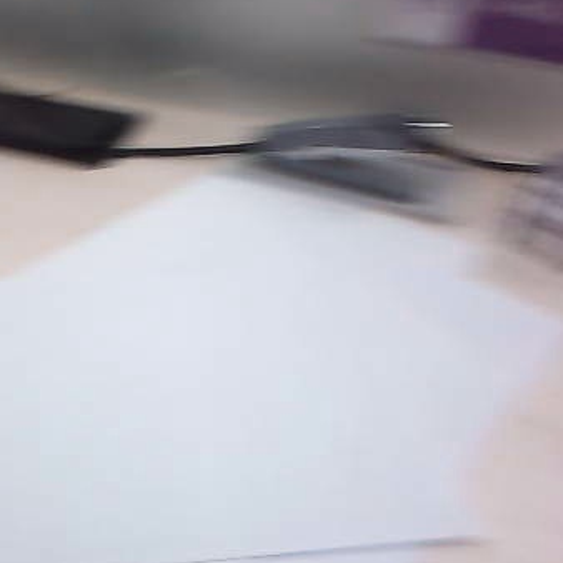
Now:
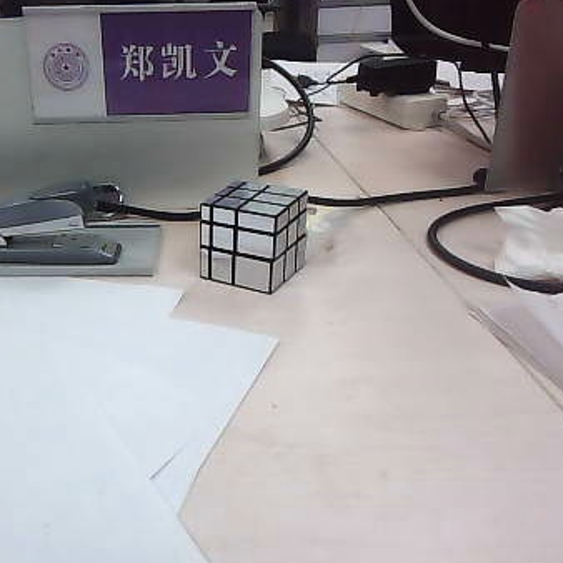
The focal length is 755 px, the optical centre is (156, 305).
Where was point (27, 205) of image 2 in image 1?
[351, 128]
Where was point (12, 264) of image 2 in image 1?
[321, 181]
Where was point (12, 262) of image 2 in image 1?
[321, 179]
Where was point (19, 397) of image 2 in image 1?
[327, 325]
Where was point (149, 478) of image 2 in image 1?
[449, 442]
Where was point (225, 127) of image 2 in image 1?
out of view
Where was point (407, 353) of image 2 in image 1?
out of view
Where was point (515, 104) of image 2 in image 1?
out of view
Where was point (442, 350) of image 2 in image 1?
out of view
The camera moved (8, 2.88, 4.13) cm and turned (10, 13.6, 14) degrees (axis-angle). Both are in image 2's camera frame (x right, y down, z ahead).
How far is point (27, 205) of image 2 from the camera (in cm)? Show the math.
In image 1: (351, 128)
Lens distortion: small
Corrected for the turn = (351, 128) rotated by (-10, -13.6, -14) degrees = (136, 247)
Parallax in x = 136 - 27 = 109 px
Pixels from centre = 136 - 156 = -20 px
Depth = (focal length · move right - pixels from centre · move ahead) / parallax = (755 · 8 - (-20) · 4.13) / 109 = (6040 - (-82.6)) / 109 = 6122.6 / 109 = 56.2 cm
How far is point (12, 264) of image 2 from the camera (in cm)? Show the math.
In image 1: (321, 181)
Lens distortion: small
Corrected for the turn = (321, 181) rotated by (-10, -13.6, -14) degrees = (122, 301)
Parallax in x = 122 - 12 = 110 px
Pixels from centre = 122 - 156 = -34 px
Depth = (focal length · move right - pixels from centre · move ahead) / parallax = (755 · 8 - (-34) · 4.13) / 110 = (6040 - (-140.42)) / 110 = 6180.42 / 110 = 56.2 cm
